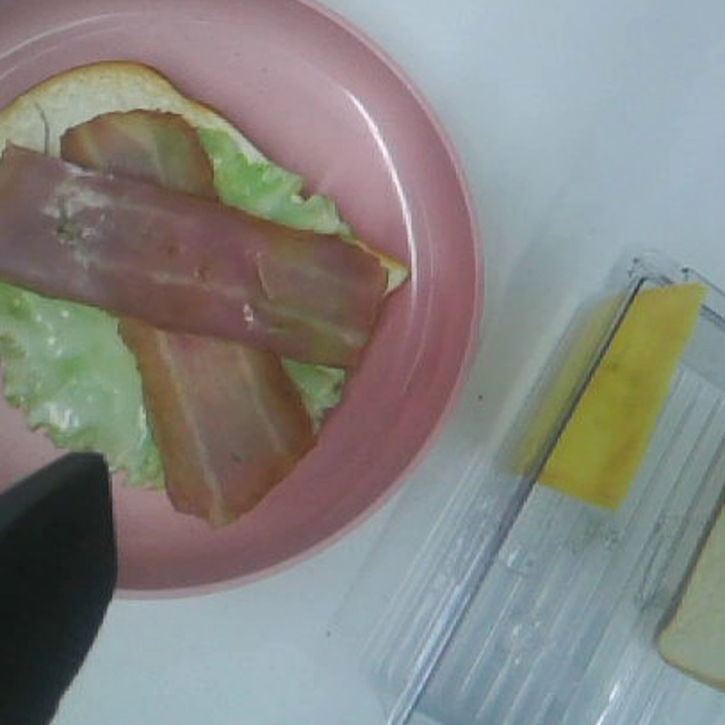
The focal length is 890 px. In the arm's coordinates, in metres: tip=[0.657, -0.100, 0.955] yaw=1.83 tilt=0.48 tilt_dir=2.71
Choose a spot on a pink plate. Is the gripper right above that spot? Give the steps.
Pink plate: pixel (248, 47)
Spot straight below the gripper: (269, 384)
Gap right in the picture ≈ -0.003 m
Gap up in the picture ≈ 0.117 m
Picture right, in the arm's axes = (cos(yaw), sin(yaw)) = (cos(1.83), sin(1.83)) = (-0.256, 0.967)
Picture up, in the arm's axes = (-sin(yaw), cos(yaw)) = (-0.967, -0.256)
Move = gap right × picture right + gap up × picture up = -0.003 × (-0.256, 0.967) + 0.117 × (-0.967, -0.256) = (-0.112, -0.033) m
Goal = tip + move = (0.657, -0.100) + (-0.112, -0.033) = (0.545, -0.133) m
Distance to move = √((-0.112)² + (-0.033)²) = 0.117 m
Lined up (within 0.02 m)? 0.117 ≥ 0.02, so no
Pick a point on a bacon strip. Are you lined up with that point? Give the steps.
Bacon strip: pixel (122, 244)
Spot straight below the gripper: (269, 384)
Gap right in the picture ≈ -0.045 m
Gap up in the picture ≈ 0.045 m
Picture right, in the arm's axes = (cos(yaw), sin(yaw)) = (cos(1.83), sin(1.83)) = (-0.256, 0.967)
Picture up, in the arm's axes = (-sin(yaw), cos(yaw)) = (-0.967, -0.256)
Move = gap right × picture right + gap up × picture up = -0.045 × (-0.256, 0.967) + 0.045 × (-0.967, -0.256) = (-0.032, -0.055) m
Goal = tip + move = (0.657, -0.100) + (-0.032, -0.055) = (0.625, -0.155) m
Distance to move = √((-0.032)² + (-0.055)²) = 0.064 m
Lined up (within 0.02 m)? 0.064 ≥ 0.02, so no
